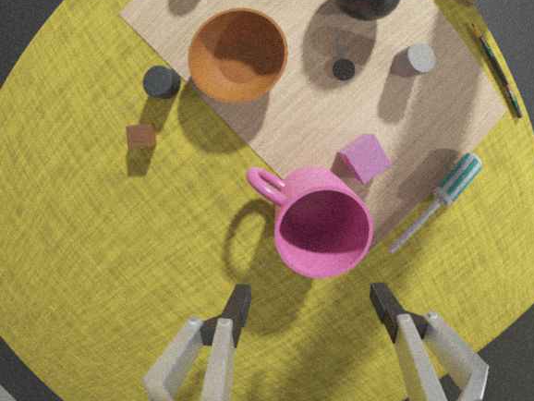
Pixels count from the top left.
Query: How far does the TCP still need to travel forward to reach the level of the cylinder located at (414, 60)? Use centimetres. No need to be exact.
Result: ~11 cm
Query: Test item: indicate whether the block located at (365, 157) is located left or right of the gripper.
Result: right
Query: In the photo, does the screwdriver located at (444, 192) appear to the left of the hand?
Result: no
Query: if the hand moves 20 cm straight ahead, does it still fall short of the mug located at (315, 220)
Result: no
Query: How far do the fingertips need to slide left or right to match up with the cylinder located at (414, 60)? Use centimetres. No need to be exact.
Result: right 10 cm
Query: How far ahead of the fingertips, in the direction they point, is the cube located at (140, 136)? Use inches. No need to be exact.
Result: ~5 in
